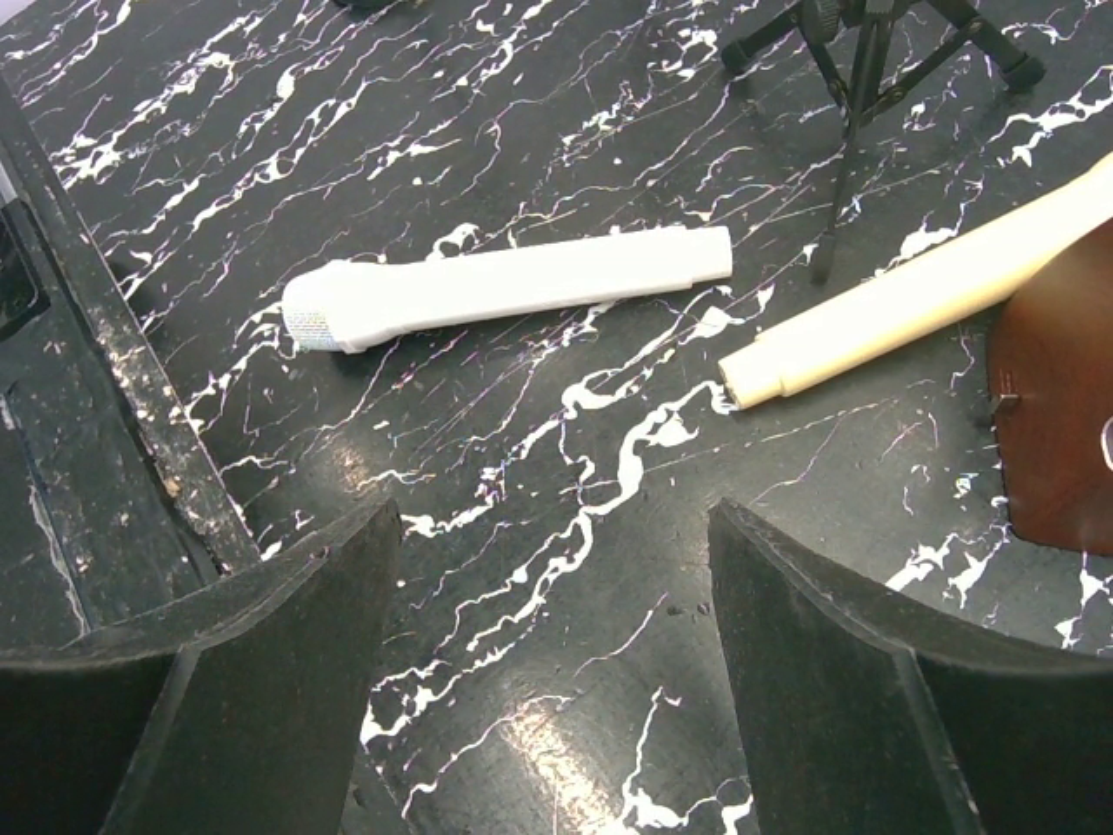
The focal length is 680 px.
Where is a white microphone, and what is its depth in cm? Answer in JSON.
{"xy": [350, 305], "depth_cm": 34.8}
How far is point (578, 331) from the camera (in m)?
0.36
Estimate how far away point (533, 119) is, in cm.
42.3
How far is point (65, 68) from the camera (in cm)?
56.7
